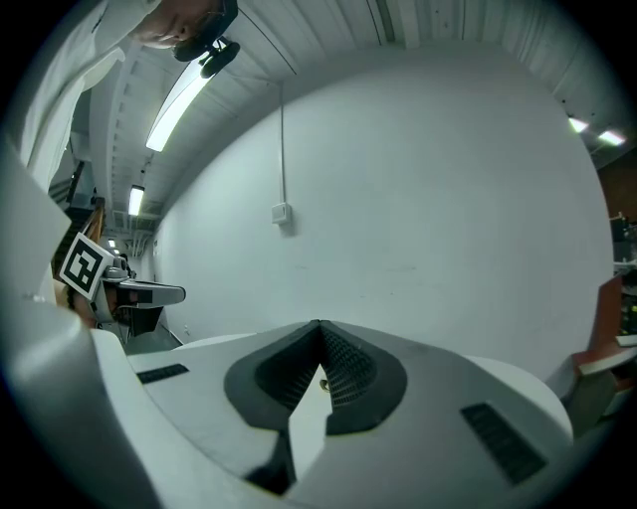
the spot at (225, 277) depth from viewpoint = 98.3 centimeters
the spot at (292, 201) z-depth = 74.6 centimeters
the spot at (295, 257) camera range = 72.2 centimeters
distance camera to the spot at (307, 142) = 72.8 centimeters
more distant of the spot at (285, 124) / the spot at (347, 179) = the spot at (285, 124)
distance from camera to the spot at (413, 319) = 48.6 centimeters
